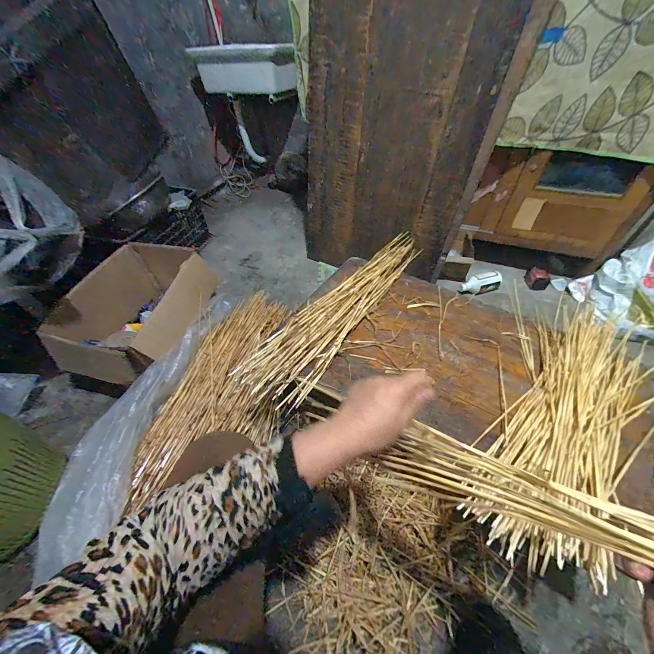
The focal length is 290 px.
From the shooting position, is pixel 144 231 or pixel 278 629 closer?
pixel 278 629

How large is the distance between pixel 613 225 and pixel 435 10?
954mm

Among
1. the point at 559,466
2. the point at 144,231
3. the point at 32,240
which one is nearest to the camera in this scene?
the point at 559,466

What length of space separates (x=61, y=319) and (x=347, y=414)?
1.00 metres

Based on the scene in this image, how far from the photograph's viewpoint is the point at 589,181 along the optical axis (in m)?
0.99

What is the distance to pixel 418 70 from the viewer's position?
0.85 m

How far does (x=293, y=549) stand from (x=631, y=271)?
4.726ft

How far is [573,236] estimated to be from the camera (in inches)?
44.62

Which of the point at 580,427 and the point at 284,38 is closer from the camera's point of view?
the point at 580,427

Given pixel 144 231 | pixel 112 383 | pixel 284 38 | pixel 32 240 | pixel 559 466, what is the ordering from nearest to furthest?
pixel 559 466
pixel 32 240
pixel 112 383
pixel 144 231
pixel 284 38

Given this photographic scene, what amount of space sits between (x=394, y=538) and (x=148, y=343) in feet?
2.93

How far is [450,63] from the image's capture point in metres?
0.79

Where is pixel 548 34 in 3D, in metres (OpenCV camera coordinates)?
(0.606, -0.802, 0.781)

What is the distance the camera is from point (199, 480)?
0.974 feet

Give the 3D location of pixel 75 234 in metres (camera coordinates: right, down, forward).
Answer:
(-0.708, -0.261, 0.802)

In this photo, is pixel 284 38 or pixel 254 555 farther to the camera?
pixel 284 38

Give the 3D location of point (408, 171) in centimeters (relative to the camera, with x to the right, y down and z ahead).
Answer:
(29.2, -55.4, 101.8)

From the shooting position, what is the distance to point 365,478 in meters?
0.73

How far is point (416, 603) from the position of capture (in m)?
0.60

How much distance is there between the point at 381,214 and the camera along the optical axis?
1.16 m

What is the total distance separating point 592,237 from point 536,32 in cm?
75.5

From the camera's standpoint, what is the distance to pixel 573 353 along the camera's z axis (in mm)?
642

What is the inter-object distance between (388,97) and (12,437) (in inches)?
55.06
